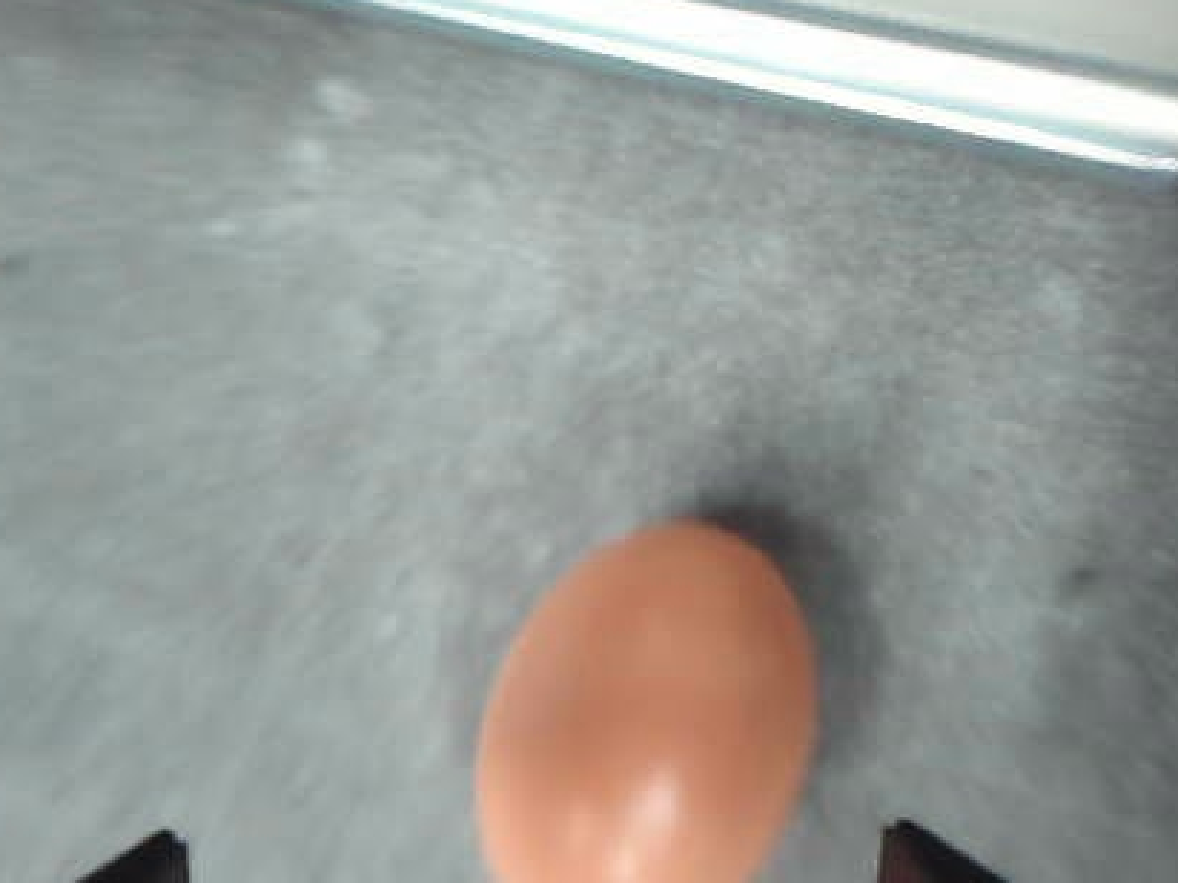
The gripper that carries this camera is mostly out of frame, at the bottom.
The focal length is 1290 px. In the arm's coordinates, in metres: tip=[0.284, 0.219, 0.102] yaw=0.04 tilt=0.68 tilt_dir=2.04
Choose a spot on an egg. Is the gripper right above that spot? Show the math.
Egg: pixel (646, 735)
Spot straight below the gripper: (638, 869)
Gap right in the image ≈ 0.002 m
Gap up in the image ≈ 0.016 m
Image right, in the arm's axes = (cos(yaw), sin(yaw)) = (cos(0.04), sin(0.04)) = (0.999, 0.040)
Image up, in the arm's axes = (-sin(yaw), cos(yaw)) = (-0.040, 0.999)
Move = gap right × image right + gap up × image up = 0.002 × (0.999, 0.040) + 0.016 × (-0.040, 0.999) = (0.001, 0.016) m
New position = tip + move = (0.284, 0.219) + (0.001, 0.016) = (0.285, 0.235) m
Length of the move = √(0.001² + 0.016²) = 0.016 m
Lined up (within 0.02 m)? 0.016 < 0.02, so yes
